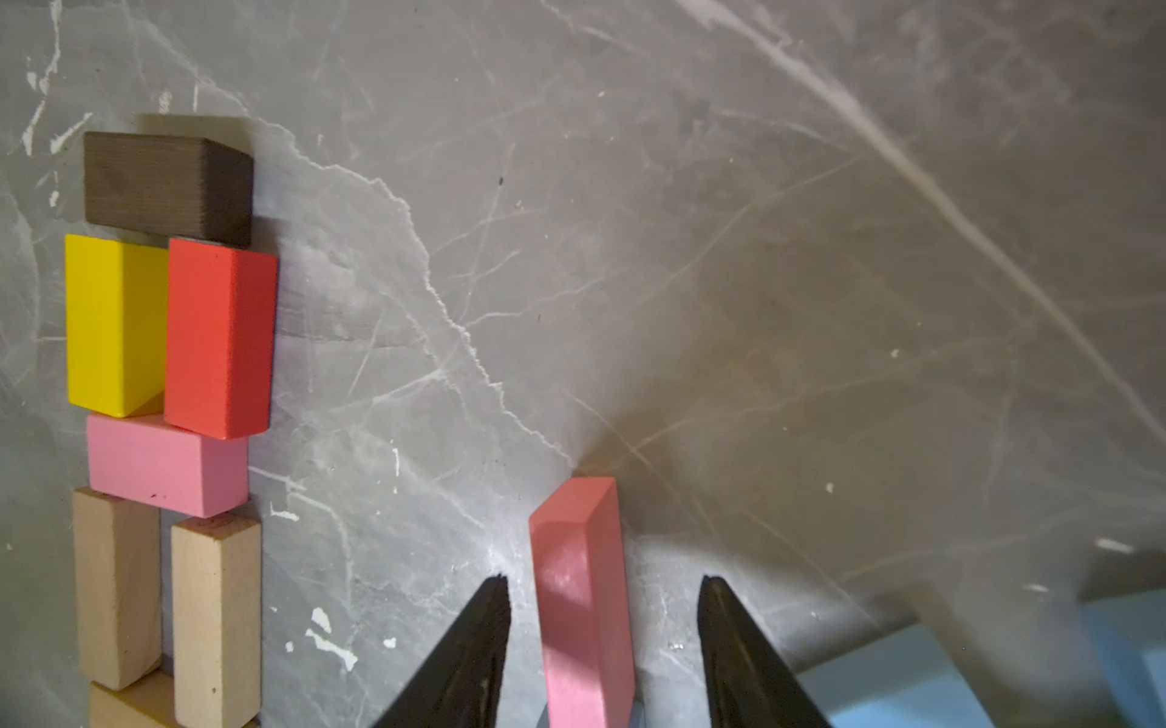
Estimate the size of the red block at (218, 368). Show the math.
Real size: about 5.9 cm
Endpoints: (216, 437), (224, 247)
Apparent size = sqrt((224 - 216)^2 + (437 - 247)^2) = 190 px
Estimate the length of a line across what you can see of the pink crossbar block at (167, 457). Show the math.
Real size: about 3.0 cm
Endpoints: (155, 506), (176, 427)
Apparent size = sqrt((176 - 155)^2 + (506 - 427)^2) = 82 px
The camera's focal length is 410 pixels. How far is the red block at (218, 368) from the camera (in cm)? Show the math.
Depth = focal length * real size / apparent size = 410 * 5.9 / 190 = 12.7 cm
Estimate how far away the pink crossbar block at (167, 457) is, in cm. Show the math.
Depth = focal length * real size / apparent size = 410 * 3.0 / 82 = 15.0 cm
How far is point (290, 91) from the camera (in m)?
0.138
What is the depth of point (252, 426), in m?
0.145
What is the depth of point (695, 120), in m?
0.108
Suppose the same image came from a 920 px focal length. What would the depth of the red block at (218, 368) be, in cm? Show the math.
Depth = focal length * real size / apparent size = 920 * 5.9 / 190 = 28.6 cm
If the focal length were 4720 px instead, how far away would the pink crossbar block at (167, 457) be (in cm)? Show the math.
Depth = focal length * real size / apparent size = 4720 * 3.0 / 82 = 172.7 cm
